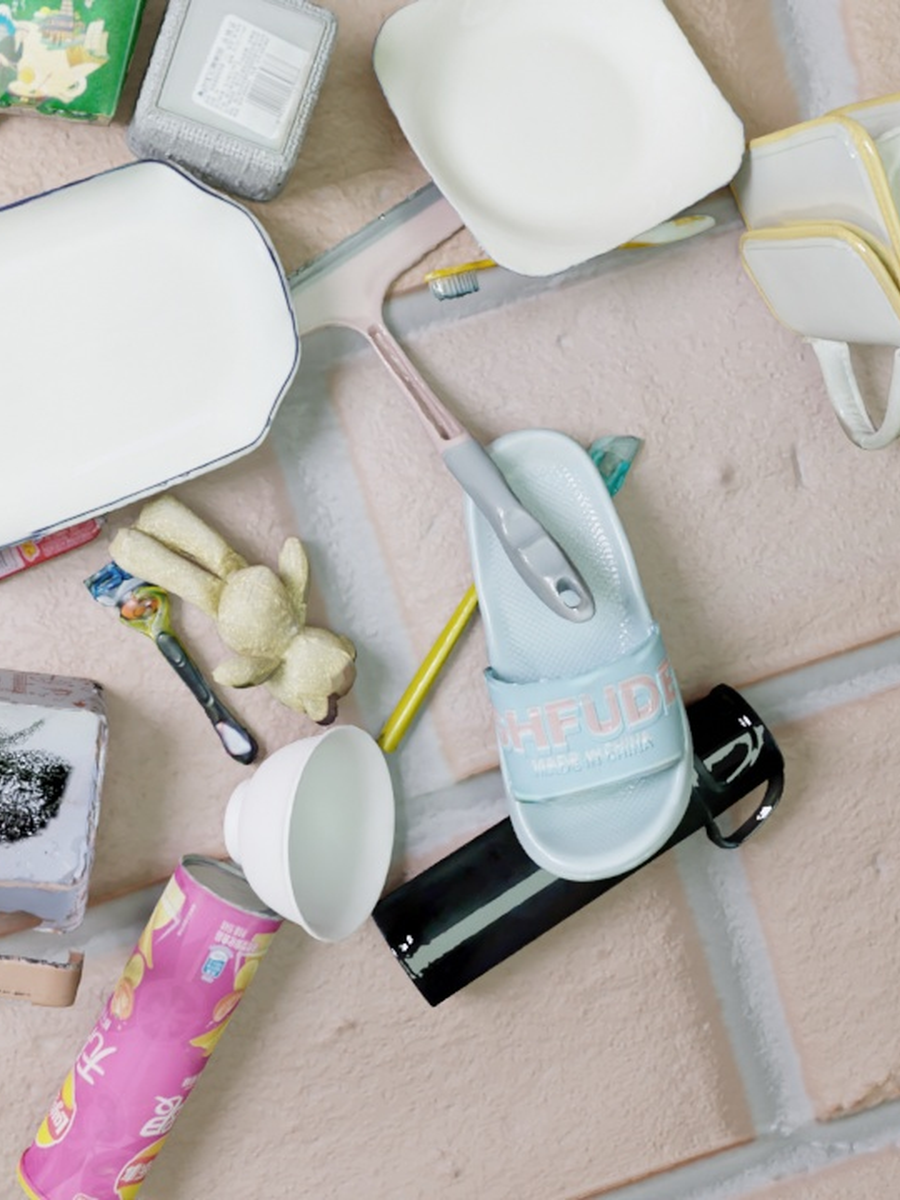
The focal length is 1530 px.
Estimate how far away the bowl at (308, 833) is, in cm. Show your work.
Opposite edges: (330, 727), (330, 942)
Physical size parallel to the image plane ≈ 12.0 cm
Size in the image = 942 - 727 = 215 px
Distance from the camera = focal length × physical size / size in the image = 1530 × 12.0 / 215 = 85.4 cm
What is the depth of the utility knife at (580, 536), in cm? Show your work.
Opposite edges: (557, 431), (557, 678)
Physical size parallel to the image plane ≈ 14.0 cm
Size in the image = 678 - 431 = 247 px
Distance from the camera = focal length × physical size / size in the image = 1530 × 14.0 / 247 = 86.7 cm
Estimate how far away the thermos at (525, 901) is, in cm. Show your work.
Opposite edges: (400, 966), (772, 735)
Physical size parallel to the image plane ≈ 25.0 cm
Size in the image = √((772 - 400)² + (966 - 735)²) = 438 px
Distance from the camera = focal length × physical size / size in the image = 1530 × 25.0 / 438 = 87.3 cm
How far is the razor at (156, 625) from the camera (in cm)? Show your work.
Opposite edges: (102, 567), (260, 750)
Physical size parallel to the image plane ≈ 13.6 cm
Size in the image = √((260 - 102)² + (750 - 567)²) = 242 px
Distance from the camera = focal length × physical size / size in the image = 1530 × 13.6 / 242 = 86.0 cm
